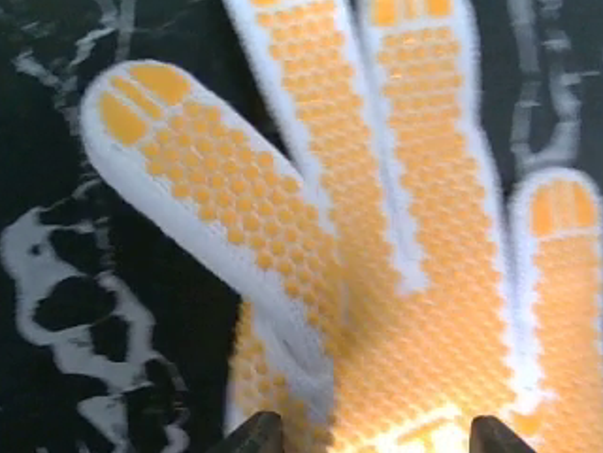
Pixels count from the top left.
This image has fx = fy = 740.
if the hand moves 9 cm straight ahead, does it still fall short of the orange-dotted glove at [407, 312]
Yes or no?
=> no
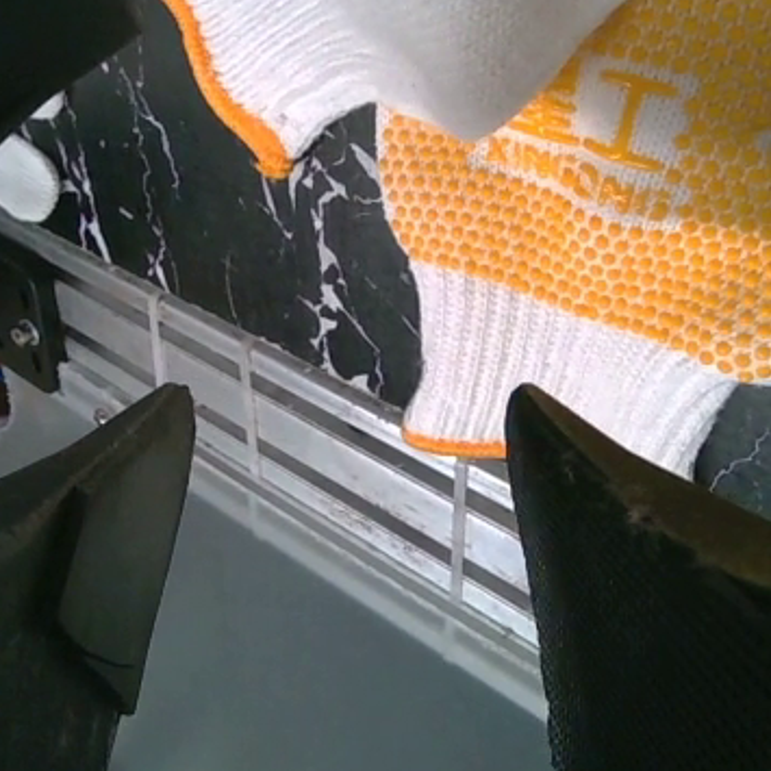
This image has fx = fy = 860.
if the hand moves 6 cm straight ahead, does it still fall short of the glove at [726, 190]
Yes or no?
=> no
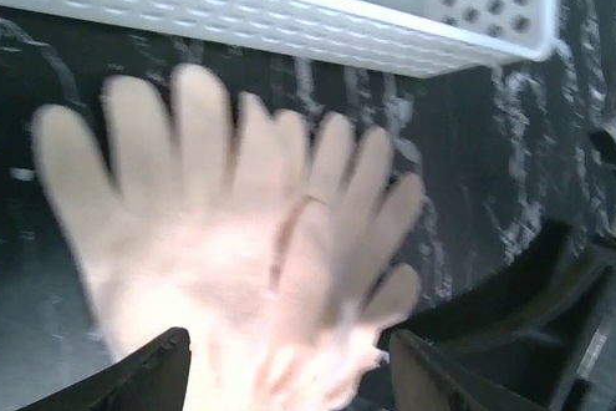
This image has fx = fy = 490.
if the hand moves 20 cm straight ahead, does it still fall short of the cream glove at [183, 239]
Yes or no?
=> no
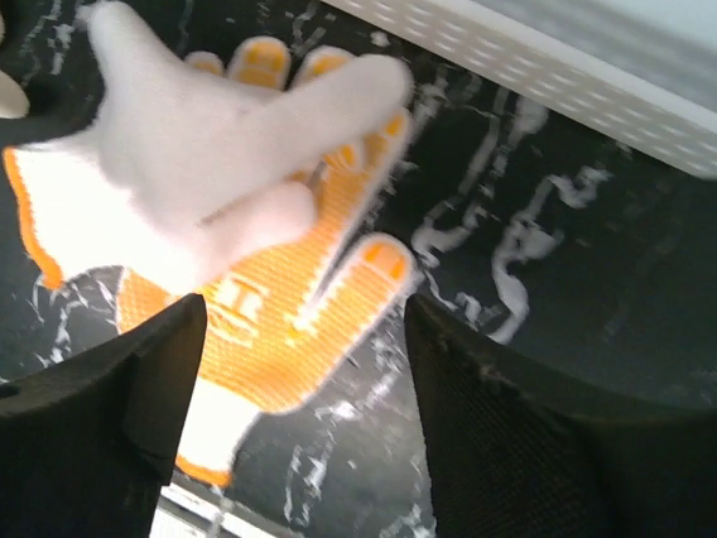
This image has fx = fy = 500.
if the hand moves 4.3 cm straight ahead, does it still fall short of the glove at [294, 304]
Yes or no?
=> yes
